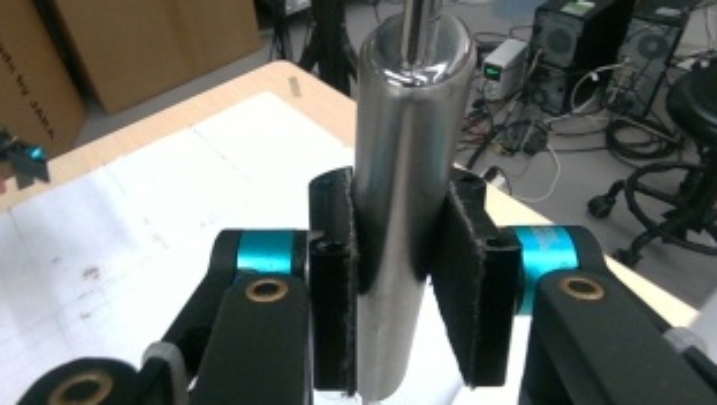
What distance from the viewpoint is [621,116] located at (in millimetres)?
1748

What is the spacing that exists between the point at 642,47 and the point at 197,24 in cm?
162.5

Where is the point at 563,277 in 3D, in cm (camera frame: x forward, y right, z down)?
(7.1, 2.8, 1.0)

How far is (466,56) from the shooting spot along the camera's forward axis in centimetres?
7.2

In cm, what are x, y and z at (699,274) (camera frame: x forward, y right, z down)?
(128.6, 85.6, 18.2)

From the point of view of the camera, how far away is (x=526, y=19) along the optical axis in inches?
94.02

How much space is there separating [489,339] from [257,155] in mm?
604

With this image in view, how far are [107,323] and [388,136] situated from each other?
19.43 inches

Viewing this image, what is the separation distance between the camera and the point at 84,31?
5.571 ft

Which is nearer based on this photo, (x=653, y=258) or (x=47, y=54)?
(x=653, y=258)

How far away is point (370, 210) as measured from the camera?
0.293ft

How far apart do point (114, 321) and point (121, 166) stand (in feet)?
0.827

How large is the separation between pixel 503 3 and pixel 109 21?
1849 millimetres

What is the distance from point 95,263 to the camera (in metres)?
0.538

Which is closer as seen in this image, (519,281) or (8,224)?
(519,281)

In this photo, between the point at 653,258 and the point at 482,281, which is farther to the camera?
the point at 653,258

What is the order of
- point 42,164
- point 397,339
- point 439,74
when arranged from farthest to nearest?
1. point 42,164
2. point 397,339
3. point 439,74

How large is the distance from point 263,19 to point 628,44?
5.187 feet

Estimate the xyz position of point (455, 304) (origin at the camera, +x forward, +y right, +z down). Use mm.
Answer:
(89, 17, 18)

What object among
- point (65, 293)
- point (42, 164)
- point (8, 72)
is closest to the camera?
point (42, 164)

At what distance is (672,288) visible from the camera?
1.262 m

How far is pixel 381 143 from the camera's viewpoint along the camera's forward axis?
0.078 m

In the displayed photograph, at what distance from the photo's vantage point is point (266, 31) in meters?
2.370
